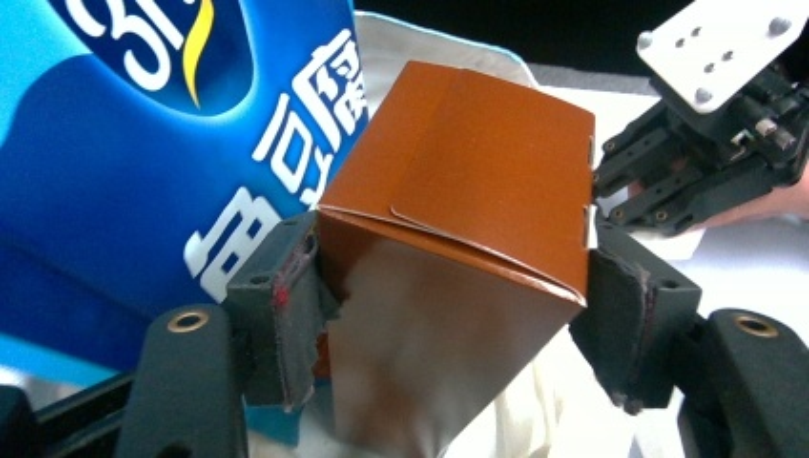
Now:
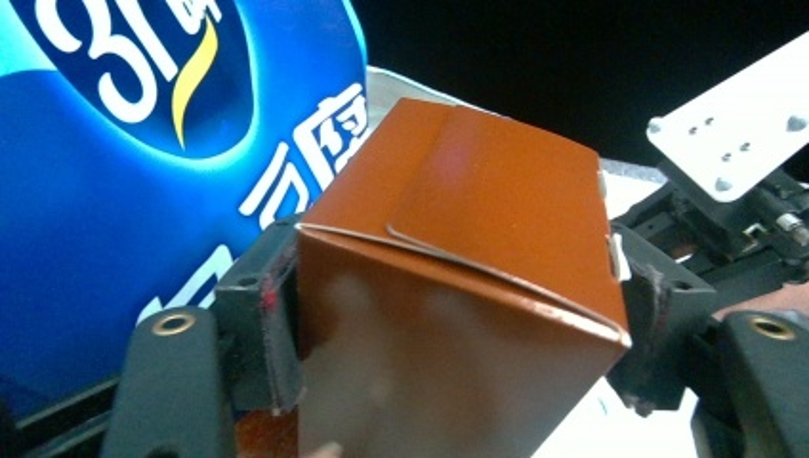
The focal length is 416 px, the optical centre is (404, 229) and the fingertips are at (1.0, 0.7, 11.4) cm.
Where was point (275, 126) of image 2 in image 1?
[275, 79]
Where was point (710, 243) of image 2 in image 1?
[701, 153]
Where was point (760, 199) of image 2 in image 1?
[741, 107]
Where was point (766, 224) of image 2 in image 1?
[751, 130]
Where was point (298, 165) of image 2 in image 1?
[300, 112]
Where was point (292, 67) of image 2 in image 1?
[283, 22]
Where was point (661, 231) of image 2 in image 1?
[656, 147]
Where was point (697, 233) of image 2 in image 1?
[689, 145]
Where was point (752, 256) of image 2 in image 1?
[739, 163]
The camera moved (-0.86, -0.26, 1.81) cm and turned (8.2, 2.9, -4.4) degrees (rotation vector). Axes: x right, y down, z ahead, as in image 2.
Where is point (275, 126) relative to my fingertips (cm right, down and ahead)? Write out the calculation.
In image 1: (275, 79)
Lens distortion: small
Without the rotation = (275, 79) rotated by (-8.2, -2.9, 4.4) degrees = (267, 132)
Parallax in x = 267 - 275 = -8 px, too small to triangulate
Depth: about 12.7 cm
Right of the camera = (x - centre x) * depth / focal length = (275 - 404) * 12.7 / 416 = -3.9 cm
Down from the camera = (y - centre y) * depth / focal length = (126 - 229) * 12.7 / 416 = -3.1 cm
From the fingertips = (right, down, depth) - fingertips = (-3.9, -3.1, 12.7) - (1.0, 0.7, 11.4) = (-4.9, -3.8, 1.3) cm
Is that point where the fingertips would close? no
